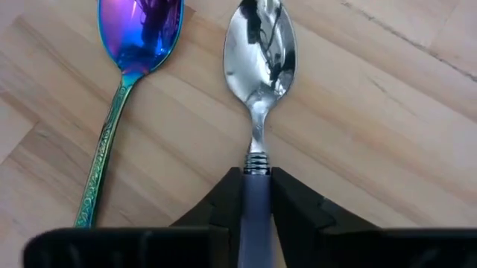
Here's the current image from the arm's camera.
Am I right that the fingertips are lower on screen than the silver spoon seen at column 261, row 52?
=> Yes.
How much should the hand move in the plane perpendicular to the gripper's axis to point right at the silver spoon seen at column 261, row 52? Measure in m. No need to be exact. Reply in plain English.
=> Lining up the fingers on the silver spoon seen at column 261, row 52 means moving them 0.00 m right and 0.05 m up.
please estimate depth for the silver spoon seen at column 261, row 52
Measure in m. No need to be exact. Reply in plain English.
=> The distance between the lens and the silver spoon seen at column 261, row 52 is 0.10 m.
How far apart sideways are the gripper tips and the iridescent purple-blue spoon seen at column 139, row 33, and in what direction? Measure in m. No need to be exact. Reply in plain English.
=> For the fingers to line up with the iridescent purple-blue spoon seen at column 139, row 33, the hand should shift 0.05 m left.
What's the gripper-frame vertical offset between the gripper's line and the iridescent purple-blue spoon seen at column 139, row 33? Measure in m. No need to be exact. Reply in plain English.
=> In end-effector coordinates, the vertical delta from the gripper's pointing axis to the iridescent purple-blue spoon seen at column 139, row 33 is 0.06 m up.
